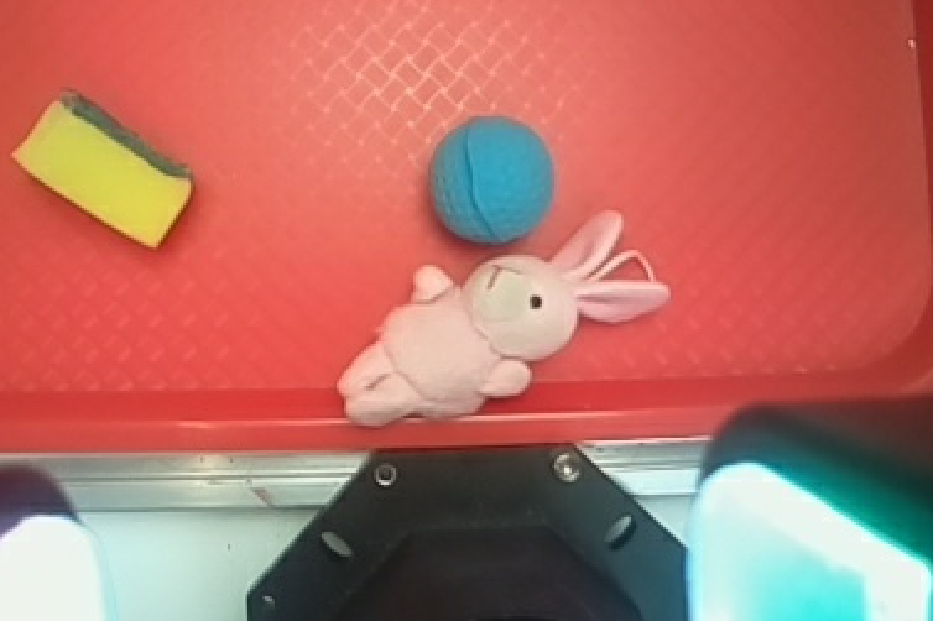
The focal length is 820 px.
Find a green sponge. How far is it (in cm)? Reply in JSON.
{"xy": [102, 171], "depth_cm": 25.6}
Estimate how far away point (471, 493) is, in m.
0.264
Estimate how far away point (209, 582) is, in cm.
28.1
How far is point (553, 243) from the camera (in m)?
0.283
